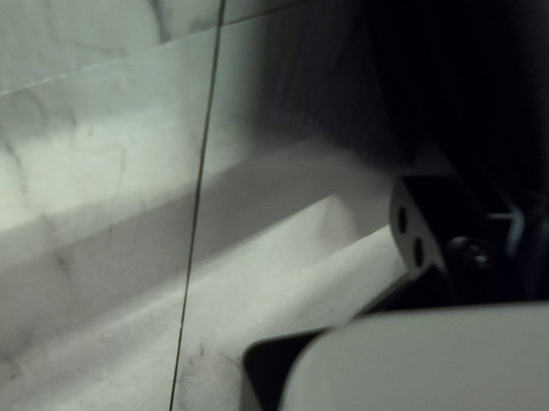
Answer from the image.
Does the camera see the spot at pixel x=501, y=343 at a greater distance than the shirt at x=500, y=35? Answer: no
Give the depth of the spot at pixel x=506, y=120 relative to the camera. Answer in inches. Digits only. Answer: 5.2
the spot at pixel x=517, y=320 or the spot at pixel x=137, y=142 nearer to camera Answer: spot at pixel x=517, y=320
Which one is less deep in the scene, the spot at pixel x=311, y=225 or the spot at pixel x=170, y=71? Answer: spot at pixel x=170, y=71
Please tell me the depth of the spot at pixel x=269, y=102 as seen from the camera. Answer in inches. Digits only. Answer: 6.0
